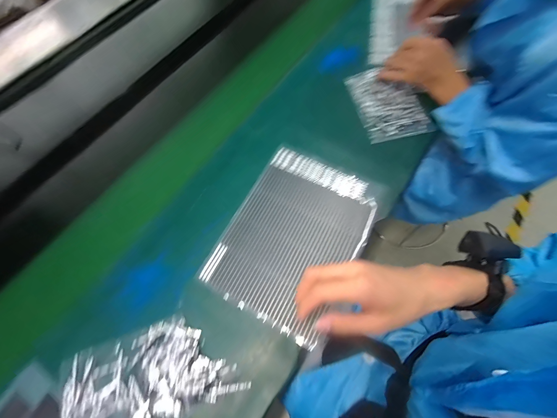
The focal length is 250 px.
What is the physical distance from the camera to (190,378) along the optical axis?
0.348 metres

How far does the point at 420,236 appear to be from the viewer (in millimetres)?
1070

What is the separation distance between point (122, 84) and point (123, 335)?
1.057 metres

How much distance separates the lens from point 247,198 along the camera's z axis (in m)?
0.471

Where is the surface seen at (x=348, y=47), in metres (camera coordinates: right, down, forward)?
(0.172, -0.399, 0.606)

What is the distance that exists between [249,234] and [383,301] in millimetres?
260

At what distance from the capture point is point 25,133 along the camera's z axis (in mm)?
804

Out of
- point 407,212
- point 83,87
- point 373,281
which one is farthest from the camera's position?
point 83,87

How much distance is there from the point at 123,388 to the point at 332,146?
54.6cm

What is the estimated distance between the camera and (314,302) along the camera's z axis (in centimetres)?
26.5

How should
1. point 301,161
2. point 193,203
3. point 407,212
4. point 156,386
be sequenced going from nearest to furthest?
point 156,386 → point 301,161 → point 193,203 → point 407,212

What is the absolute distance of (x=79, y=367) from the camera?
367 millimetres

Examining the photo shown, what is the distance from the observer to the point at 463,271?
0.301 metres

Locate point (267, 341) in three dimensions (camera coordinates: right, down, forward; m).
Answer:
(-0.016, 0.199, 0.369)

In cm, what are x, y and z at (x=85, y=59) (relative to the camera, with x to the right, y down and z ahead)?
(-72.8, -56.6, 92.6)

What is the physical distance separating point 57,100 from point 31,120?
0.124 metres

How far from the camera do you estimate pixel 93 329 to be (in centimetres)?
38.2

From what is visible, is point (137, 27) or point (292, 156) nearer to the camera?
point (292, 156)

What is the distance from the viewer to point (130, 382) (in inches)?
14.01

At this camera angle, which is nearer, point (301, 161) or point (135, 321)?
point (135, 321)

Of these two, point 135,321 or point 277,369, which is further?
point 135,321

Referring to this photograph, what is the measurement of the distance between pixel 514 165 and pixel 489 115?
0.101 m

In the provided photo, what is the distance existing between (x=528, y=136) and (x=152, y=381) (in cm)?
68.7
